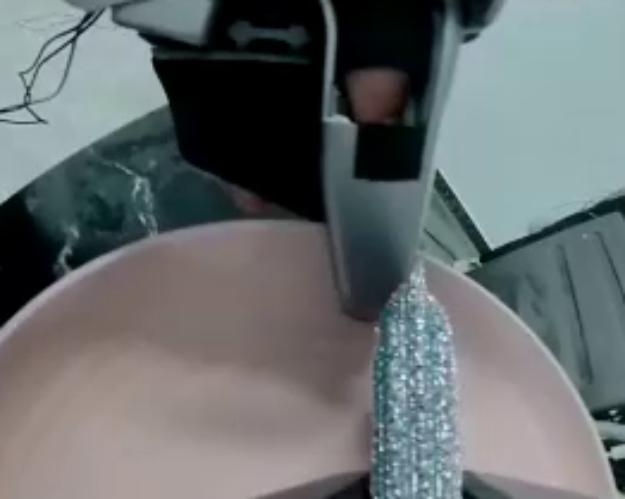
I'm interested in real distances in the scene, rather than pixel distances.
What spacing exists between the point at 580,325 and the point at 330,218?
25.03 inches

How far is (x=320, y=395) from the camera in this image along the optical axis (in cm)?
13.2

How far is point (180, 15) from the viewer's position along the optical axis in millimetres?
88

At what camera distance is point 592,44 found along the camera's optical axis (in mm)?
1294

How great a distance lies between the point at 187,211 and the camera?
0.258 meters

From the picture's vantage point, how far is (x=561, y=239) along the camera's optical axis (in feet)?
2.351

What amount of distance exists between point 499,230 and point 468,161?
19.33 inches

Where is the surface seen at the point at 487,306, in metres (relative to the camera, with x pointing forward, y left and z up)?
(0.135, -0.071, -0.023)

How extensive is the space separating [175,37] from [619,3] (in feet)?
6.818

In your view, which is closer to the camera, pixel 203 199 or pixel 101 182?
pixel 101 182

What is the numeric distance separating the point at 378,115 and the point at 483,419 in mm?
122

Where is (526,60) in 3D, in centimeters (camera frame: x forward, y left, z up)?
(148.6, -97.8, 97.4)

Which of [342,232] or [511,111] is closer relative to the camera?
[342,232]

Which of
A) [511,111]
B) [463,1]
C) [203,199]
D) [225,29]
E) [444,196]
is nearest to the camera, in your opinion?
[463,1]

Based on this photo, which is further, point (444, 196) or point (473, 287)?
point (444, 196)

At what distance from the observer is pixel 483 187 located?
1.927m

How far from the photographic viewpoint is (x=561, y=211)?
1.783 metres

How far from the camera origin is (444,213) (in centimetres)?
195.6

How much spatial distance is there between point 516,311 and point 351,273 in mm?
694

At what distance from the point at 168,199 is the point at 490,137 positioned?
1.920 metres

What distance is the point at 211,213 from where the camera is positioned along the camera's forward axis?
0.884ft

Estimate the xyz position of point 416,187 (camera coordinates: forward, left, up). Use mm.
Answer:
(98, -28, 18)

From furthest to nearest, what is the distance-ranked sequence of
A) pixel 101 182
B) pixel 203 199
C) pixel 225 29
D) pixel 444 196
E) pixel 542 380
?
pixel 444 196 > pixel 203 199 > pixel 101 182 > pixel 542 380 > pixel 225 29
